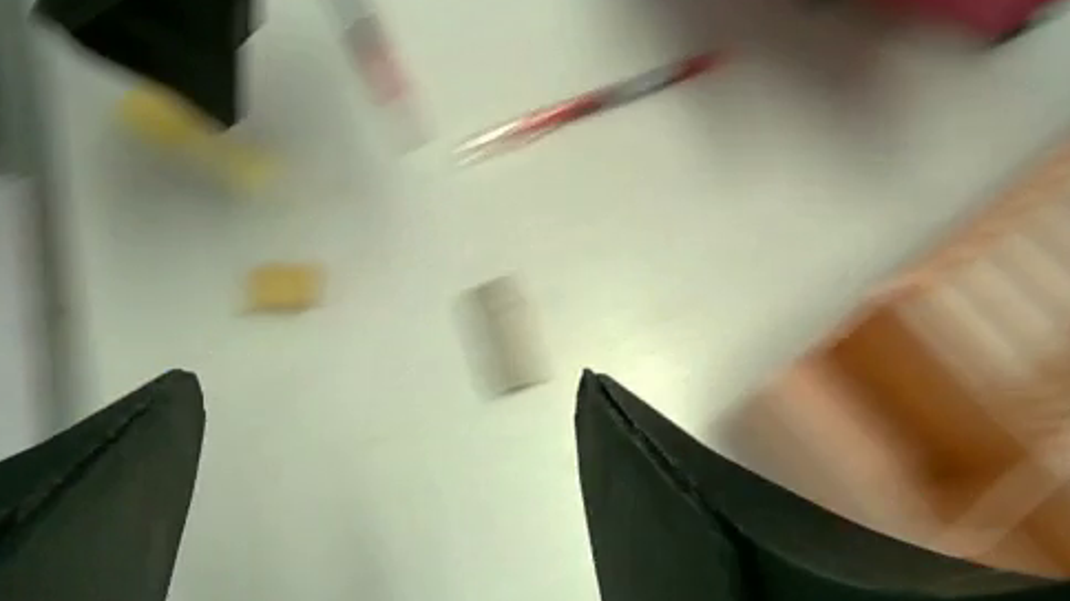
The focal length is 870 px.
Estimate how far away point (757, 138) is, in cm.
44.8
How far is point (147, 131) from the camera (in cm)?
48.3
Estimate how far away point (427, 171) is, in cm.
46.1
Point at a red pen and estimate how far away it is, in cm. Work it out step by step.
Position in the image: (540, 120)
Edge pixels: (456, 154), (720, 54)
Size in the image = √((720 − 456)² + (154 − 54)²) = 282 px
Physical size ≈ 15.2 cm
Depth = focal length × physical size / size in the image = 870 × 15.2 / 282 = 46.9 cm
